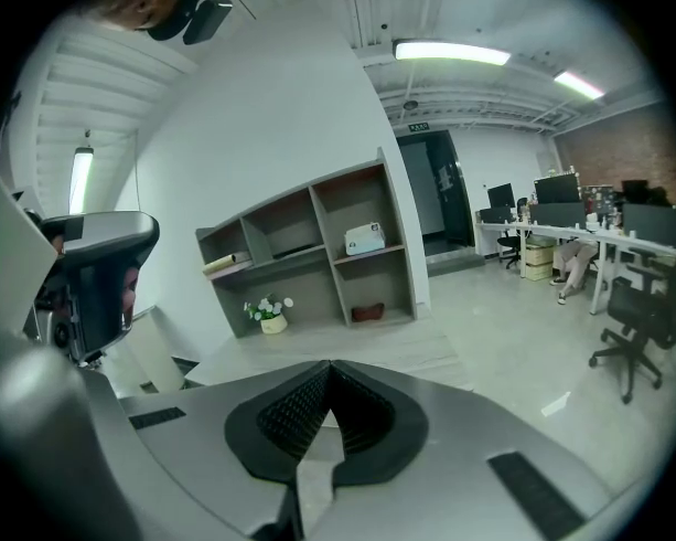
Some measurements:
Who is nearer to the camera, the small flower pot seen at x=272, y=315 or the point at x=333, y=160? The point at x=333, y=160
I'm trying to figure out if the point at x=195, y=313 or the point at x=474, y=262 is closer to the camera. Which? The point at x=195, y=313
Farther one, the point at x=438, y=149 or the point at x=354, y=300? The point at x=438, y=149
From the camera, how far is the point at x=436, y=140? 262.4 centimetres
Estimate the distance between the camera and the point at x=420, y=329. 49.6 centimetres
how far is the point at x=354, y=300 from the small flower pot seen at x=272, y=315 in real life 37.2 centimetres
